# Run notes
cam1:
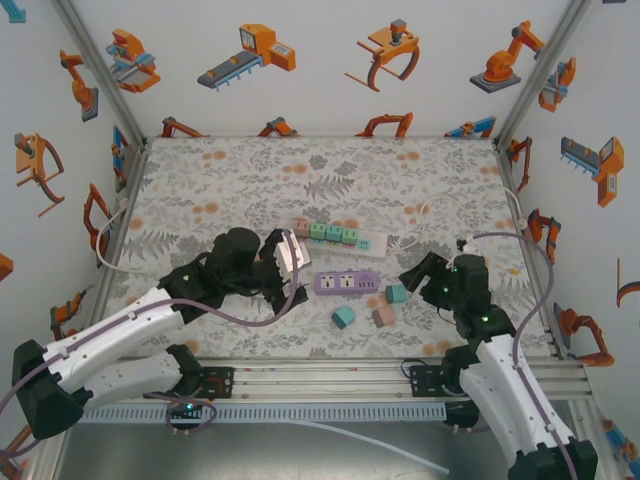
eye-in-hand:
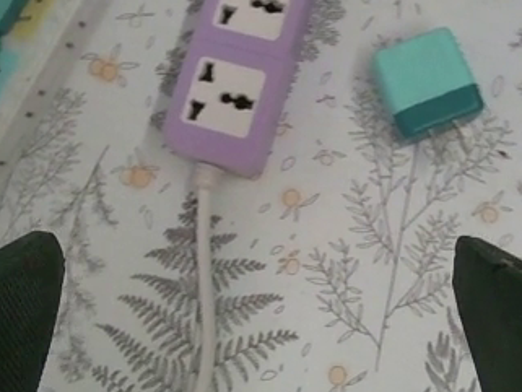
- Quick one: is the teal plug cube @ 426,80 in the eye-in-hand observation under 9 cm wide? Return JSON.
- {"result": true}
